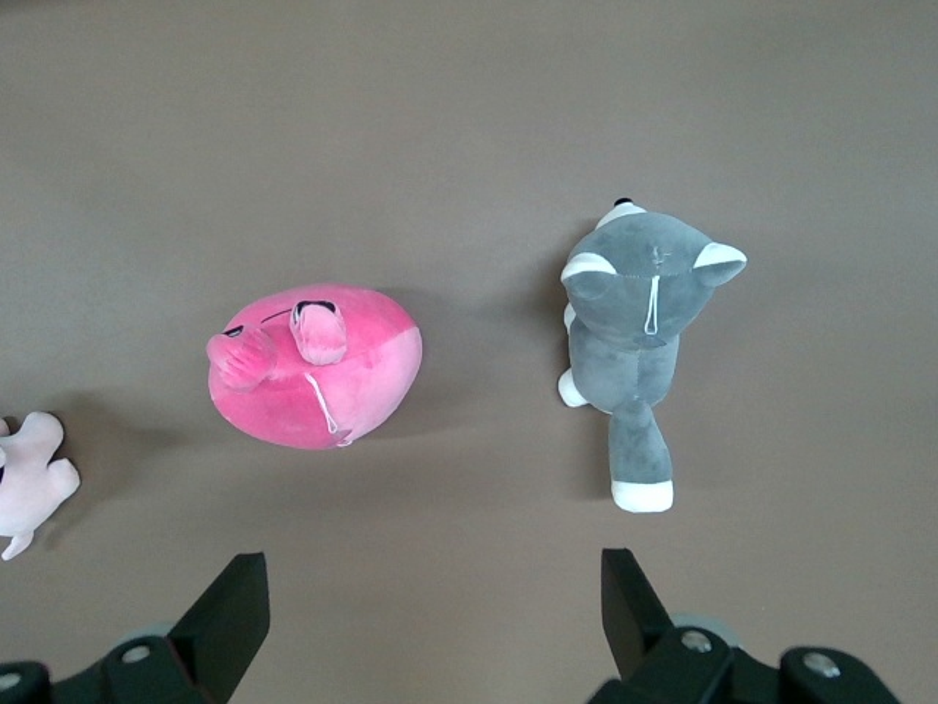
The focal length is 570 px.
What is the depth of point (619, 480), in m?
0.495
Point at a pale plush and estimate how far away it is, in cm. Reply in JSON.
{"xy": [37, 484], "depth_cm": 55.6}
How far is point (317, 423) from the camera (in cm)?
46.2
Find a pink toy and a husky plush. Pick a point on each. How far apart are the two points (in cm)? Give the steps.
Pink toy: pixel (314, 365), depth ≈ 42.8 cm
Husky plush: pixel (639, 277), depth ≈ 42.8 cm
Gap across the image ≈ 25.4 cm
Depth gap = 42.8 − 42.8 = 0.0 cm
Total distance = √(gap across the image² + depth gap²) = √(25.4² + 0.0²) = 25.4 cm
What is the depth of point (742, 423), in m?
0.591
